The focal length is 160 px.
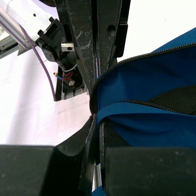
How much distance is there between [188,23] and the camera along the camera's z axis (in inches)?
15.98

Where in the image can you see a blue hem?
(147, 118)

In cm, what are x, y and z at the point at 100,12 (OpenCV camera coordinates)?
(0.3, -7.6, 14.1)

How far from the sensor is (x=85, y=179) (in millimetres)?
62

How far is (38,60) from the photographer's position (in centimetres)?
67.7

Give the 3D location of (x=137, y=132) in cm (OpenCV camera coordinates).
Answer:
(3.5, 3.0, 13.9)

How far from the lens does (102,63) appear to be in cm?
15.8

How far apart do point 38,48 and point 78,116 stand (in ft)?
1.528

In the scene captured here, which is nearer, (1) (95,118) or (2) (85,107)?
(1) (95,118)

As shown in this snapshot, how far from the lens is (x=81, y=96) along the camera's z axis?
0.444m

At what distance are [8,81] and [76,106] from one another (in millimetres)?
436

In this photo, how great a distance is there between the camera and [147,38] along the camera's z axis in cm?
44.7

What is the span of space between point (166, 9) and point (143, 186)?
1.864ft

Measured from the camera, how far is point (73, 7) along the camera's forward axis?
0.140 m

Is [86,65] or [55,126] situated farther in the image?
[55,126]

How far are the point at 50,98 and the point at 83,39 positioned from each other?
0.381 metres

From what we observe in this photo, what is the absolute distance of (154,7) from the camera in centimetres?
50.8
